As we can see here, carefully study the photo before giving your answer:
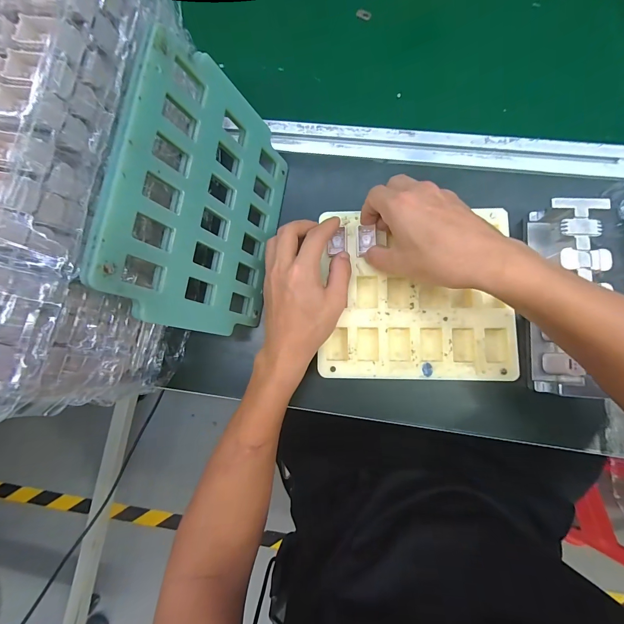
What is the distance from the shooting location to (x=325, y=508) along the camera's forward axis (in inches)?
15.72

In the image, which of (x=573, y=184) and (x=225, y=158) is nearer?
(x=225, y=158)

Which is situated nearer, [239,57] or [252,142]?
[252,142]

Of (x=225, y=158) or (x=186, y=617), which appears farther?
(x=225, y=158)

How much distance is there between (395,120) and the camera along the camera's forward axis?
613 millimetres

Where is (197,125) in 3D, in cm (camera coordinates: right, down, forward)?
(-9.6, -15.6, 26.3)

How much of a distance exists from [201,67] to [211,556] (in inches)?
16.02

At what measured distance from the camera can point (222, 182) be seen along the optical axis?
0.293 m

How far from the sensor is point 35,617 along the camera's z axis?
80.6 centimetres

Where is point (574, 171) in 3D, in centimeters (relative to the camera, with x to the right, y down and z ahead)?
(29.6, -15.8, 35.4)

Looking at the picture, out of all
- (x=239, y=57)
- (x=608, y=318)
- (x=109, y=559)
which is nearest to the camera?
(x=608, y=318)

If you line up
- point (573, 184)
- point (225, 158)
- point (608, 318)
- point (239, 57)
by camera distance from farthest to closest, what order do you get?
point (239, 57)
point (573, 184)
point (225, 158)
point (608, 318)

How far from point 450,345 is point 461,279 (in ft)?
0.340

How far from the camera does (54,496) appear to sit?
43.52 inches

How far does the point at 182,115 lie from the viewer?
0.821 ft

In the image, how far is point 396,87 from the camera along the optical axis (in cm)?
58.1

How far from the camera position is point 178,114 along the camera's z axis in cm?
24.7

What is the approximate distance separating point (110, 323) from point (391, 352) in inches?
10.37

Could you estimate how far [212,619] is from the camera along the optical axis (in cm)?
23.1

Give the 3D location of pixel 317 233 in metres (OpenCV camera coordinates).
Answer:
(0.005, -0.074, 0.294)

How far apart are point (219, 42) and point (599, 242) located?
533mm

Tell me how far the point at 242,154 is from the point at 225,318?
0.163 meters

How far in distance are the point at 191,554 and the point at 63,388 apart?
0.566 feet
